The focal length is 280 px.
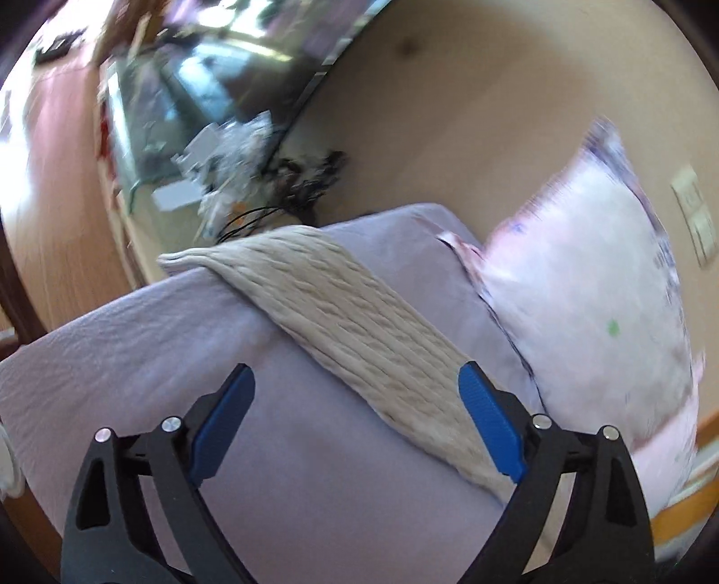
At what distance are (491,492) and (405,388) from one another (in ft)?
0.50

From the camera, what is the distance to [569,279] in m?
0.29

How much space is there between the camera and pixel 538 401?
0.34 m

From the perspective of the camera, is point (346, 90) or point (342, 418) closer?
point (342, 418)

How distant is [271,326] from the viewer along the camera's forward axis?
158 millimetres

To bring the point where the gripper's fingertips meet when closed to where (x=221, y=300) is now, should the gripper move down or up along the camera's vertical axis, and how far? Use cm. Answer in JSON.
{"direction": "up", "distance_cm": 3.1}

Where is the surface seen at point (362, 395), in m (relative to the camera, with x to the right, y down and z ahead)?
(0.003, 0.063, 0.166)

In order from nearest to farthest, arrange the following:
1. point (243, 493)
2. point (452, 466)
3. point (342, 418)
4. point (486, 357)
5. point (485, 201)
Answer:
point (243, 493)
point (342, 418)
point (452, 466)
point (486, 357)
point (485, 201)

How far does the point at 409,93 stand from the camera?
1.481ft

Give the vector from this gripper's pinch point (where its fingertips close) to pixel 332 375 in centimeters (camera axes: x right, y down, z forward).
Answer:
(-1.5, 1.6, 3.6)

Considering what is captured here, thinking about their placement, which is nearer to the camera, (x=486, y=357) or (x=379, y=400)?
(x=379, y=400)

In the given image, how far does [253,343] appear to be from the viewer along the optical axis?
145 millimetres

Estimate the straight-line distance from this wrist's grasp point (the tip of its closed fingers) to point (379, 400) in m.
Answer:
0.05

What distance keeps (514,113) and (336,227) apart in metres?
0.42

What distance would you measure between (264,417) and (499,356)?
0.30 meters

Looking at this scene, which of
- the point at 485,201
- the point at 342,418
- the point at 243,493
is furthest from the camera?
the point at 485,201

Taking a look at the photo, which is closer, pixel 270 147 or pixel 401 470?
pixel 401 470

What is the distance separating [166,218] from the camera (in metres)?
0.52

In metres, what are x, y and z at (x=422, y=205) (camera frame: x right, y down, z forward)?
(0.101, -0.140, 0.411)

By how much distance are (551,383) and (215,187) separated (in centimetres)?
74.1

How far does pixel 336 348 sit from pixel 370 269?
90 mm

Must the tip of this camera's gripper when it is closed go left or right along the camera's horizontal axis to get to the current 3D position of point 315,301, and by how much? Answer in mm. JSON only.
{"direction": "left", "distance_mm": 27}

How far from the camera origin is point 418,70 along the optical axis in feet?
1.36

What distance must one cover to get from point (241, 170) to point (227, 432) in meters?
0.57

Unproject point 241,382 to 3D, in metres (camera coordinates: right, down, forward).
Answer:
(-0.043, 0.033, 0.093)

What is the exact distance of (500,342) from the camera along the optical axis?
1.121 feet

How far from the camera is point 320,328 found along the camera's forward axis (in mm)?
170
